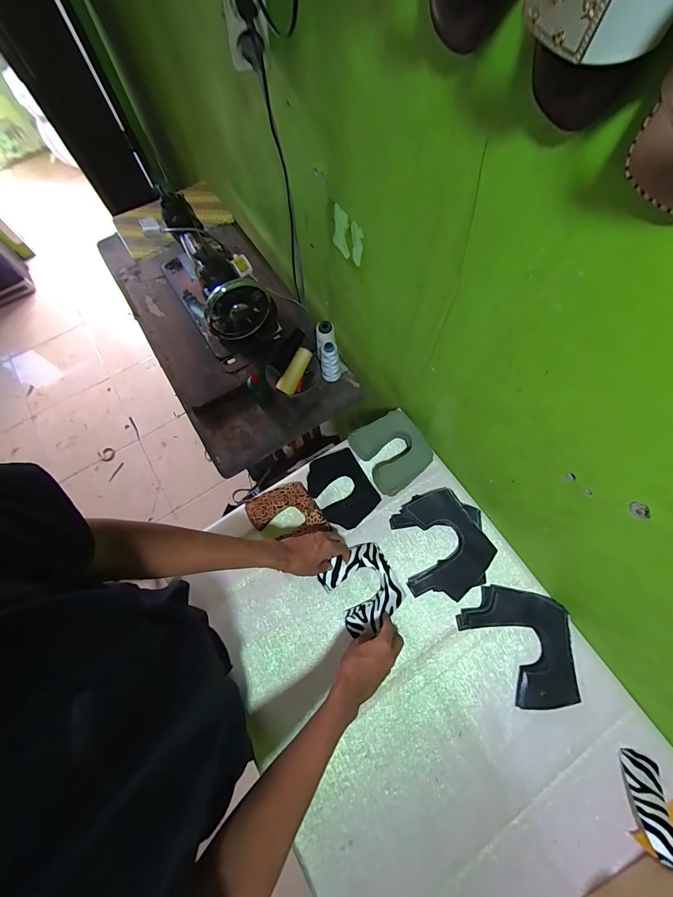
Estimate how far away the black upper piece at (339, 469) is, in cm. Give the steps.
Edge pixels: (317, 458), (359, 523)
Physical size ≈ 16.7 cm
Size in pixels = √((359 − 317)² + (523 − 458)²) = 77 px
Focal length ≈ 340 px
Depth = focal length × physical size ÷ size in pixels = 340 × 16.7 ÷ 77 = 73.7 cm
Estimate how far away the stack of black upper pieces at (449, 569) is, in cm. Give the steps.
Edge pixels: (415, 496), (461, 600)
Physical size ≈ 22.6 cm
Size in pixels = √((461 − 415)² + (600 − 496)²) = 114 px
Depth = focal length × physical size ÷ size in pixels = 340 × 22.6 ÷ 114 = 67.4 cm
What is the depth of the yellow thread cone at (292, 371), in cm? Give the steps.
Edge pixels: (308, 350), (283, 393)
Physical size ≈ 11.7 cm
Size in pixels = √((308 − 283)² + (393 − 350)²) = 50 px
Depth = focal length × physical size ÷ size in pixels = 340 × 11.7 ÷ 50 = 79.6 cm
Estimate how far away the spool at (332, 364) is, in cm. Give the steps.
Edge pixels: (328, 341), (332, 383)
Physical size ≈ 9.7 cm
Size in pixels = √((332 − 328)² + (383 − 341)²) = 42 px
Depth = focal length × physical size ÷ size in pixels = 340 × 9.7 ÷ 42 = 78.5 cm
